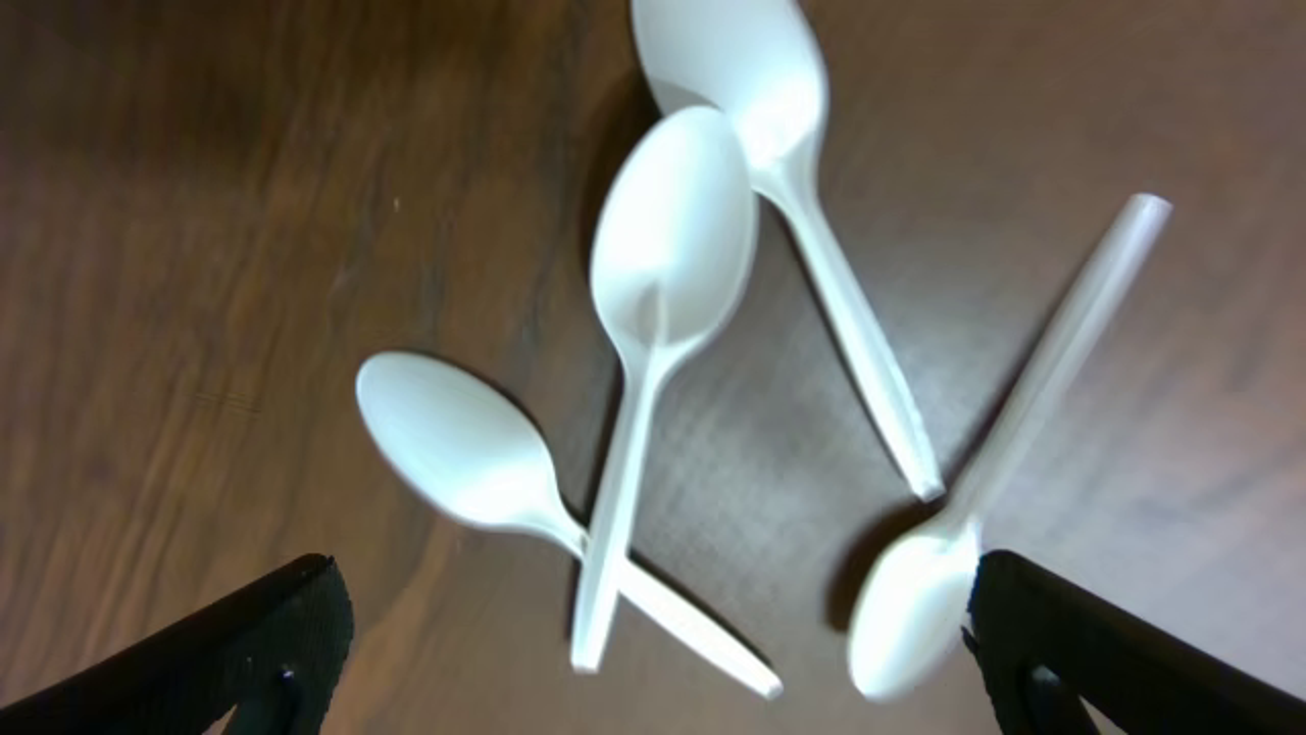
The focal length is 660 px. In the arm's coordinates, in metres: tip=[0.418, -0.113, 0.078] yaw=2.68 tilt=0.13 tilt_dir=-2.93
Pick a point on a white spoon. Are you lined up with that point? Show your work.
White spoon: pixel (678, 221)
Spot straight below the gripper: (614, 383)
Gap right in the picture ~ 0.016 m
Gap up in the picture ~ 0.044 m
Picture right, in the arm's axes = (cos(yaw), sin(yaw)) = (cos(2.68), sin(2.68)) = (-0.895, 0.445)
Picture up, in the arm's axes = (-sin(yaw), cos(yaw)) = (-0.445, -0.895)
Move = gap right * picture right + gap up * picture up = 0.016 * (-0.895, 0.445) + 0.044 * (-0.445, -0.895) = (-0.034, -0.032) m
Target = tip + move = (0.418, -0.113) + (-0.034, -0.032) = (0.384, -0.145) m
Length of the move = sqrt((-0.034)**2 + (-0.032)**2) = 0.047 m
Lined up (within 0.02 m)? 0.047 >= 0.02, so no
